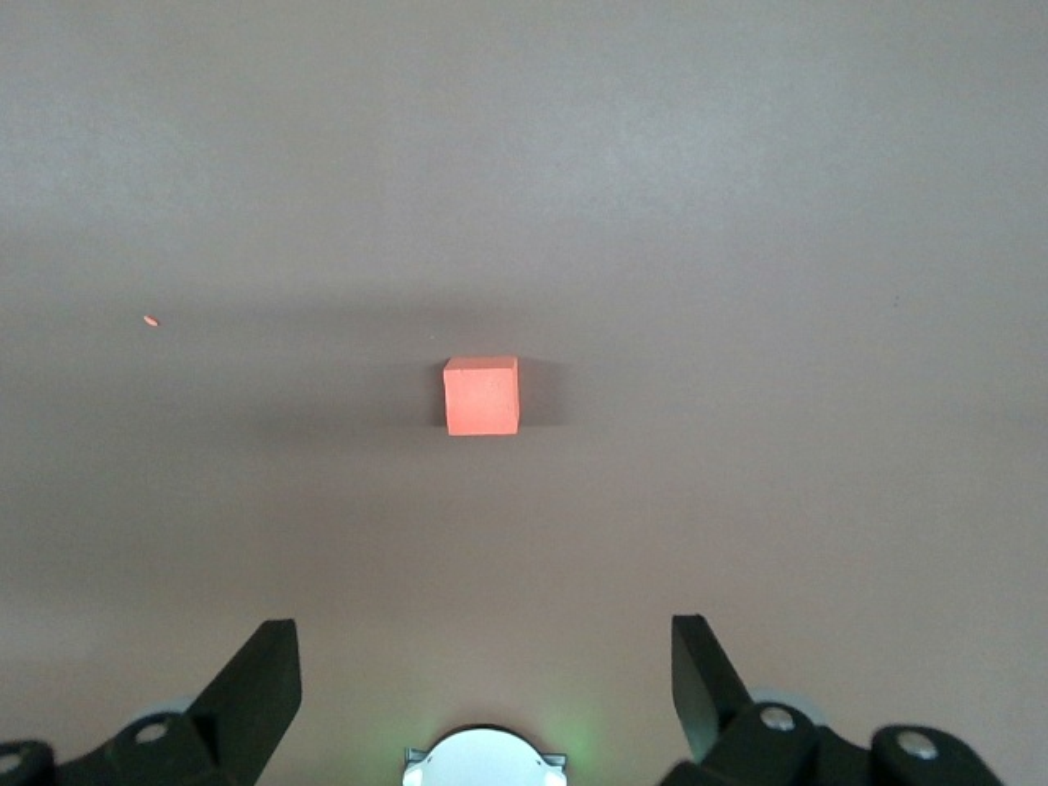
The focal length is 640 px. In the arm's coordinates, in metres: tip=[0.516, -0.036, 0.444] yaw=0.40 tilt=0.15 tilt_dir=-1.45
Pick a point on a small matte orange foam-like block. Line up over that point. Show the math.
Small matte orange foam-like block: at (482, 400)
Where the gripper would land: (531, 335)
Error right in the image ≈ -0.041 m
Error up in the image ≈ -0.047 m
Image right, in the arm's axes = (cos(yaw), sin(yaw)) = (cos(0.40), sin(0.40)) = (0.921, 0.389)
Image up, in the arm's axes = (-sin(yaw), cos(yaw)) = (-0.389, 0.921)
Move = error right × image right + error up × image up = -0.041 × (0.921, 0.389) + (-0.047) × (-0.389, 0.921) = (-0.019, -0.059) m
Target = tip + move = (0.516, -0.036) + (-0.019, -0.059) = (0.497, -0.095) m
Distance to move = √((-0.019)² + (-0.059)²) = 0.062 m
Lined up before the move (within 0.02 m)? 0.062 ≥ 0.02, so no
